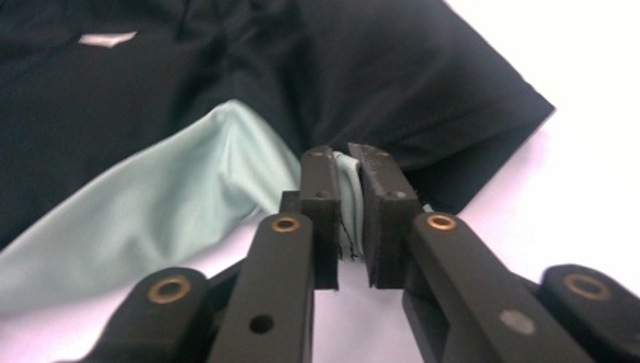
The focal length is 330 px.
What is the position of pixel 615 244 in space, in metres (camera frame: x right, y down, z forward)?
(0.102, 0.022, 0.113)

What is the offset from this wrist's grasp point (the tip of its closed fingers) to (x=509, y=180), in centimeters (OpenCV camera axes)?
(6.3, -0.7, 1.0)

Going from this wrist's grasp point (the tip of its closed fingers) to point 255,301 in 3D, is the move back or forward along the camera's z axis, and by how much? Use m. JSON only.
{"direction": "back", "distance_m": 0.059}

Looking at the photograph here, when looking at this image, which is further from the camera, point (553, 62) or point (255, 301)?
point (553, 62)

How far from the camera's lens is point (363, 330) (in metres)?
0.121

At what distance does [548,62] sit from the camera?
137 millimetres

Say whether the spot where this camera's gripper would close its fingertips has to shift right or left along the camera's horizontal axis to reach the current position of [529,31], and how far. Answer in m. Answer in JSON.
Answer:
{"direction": "right", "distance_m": 0.084}

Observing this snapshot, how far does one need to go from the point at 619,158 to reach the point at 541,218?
38 mm

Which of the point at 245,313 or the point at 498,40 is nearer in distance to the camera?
the point at 245,313

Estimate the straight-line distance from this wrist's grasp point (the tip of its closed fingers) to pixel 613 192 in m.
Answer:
0.098

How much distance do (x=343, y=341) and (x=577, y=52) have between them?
0.498ft

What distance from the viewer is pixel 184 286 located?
58mm

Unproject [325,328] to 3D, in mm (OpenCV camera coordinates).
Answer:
(2, 56, 125)

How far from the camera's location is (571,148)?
126 millimetres

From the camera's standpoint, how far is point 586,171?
0.122 m

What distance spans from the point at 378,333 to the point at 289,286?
0.078 m

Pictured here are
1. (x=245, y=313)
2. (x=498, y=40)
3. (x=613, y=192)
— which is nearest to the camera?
(x=245, y=313)

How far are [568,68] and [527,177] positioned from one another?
0.169 ft

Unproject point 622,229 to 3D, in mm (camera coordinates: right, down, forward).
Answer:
(106, 17, 114)

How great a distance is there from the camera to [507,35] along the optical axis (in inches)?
5.57

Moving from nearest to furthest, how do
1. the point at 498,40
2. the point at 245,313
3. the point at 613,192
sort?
the point at 245,313 → the point at 613,192 → the point at 498,40

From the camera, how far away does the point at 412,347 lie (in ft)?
0.384

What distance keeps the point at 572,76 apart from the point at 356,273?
12.0 centimetres

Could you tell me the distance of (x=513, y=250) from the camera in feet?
0.390

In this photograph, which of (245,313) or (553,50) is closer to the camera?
(245,313)

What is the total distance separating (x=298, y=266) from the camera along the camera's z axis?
0.061 meters
